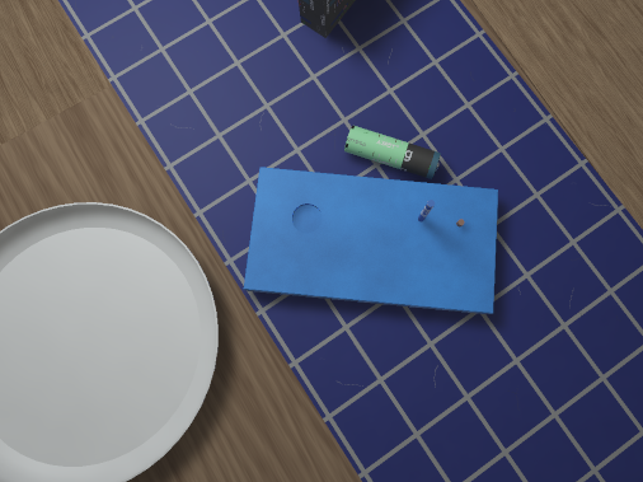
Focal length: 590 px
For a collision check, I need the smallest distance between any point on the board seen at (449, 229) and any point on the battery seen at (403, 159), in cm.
0.5
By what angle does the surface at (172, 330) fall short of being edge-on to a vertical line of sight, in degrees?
90
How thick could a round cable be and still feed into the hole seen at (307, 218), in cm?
2.2
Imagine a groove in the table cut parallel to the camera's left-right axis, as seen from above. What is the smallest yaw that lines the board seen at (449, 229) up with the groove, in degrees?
6
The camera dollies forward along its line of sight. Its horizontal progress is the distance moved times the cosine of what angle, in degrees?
81
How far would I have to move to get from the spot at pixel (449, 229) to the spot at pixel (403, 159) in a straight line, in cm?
6.1
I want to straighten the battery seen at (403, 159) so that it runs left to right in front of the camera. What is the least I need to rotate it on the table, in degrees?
19
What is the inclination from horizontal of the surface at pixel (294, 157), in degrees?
0
